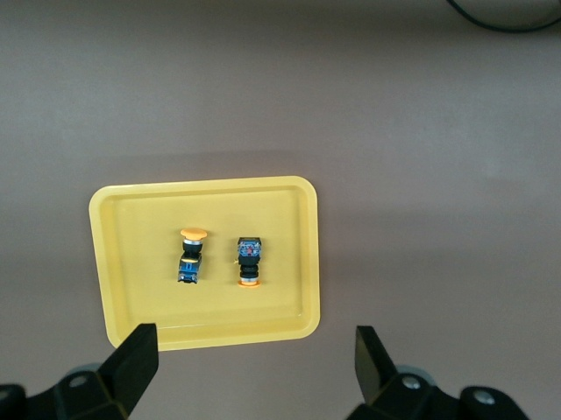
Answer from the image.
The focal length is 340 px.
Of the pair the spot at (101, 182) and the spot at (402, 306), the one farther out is the spot at (402, 306).
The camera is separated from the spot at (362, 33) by 515mm.
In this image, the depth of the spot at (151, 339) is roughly 144mm.
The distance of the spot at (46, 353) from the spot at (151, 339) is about 545mm.
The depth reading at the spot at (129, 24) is 483mm.
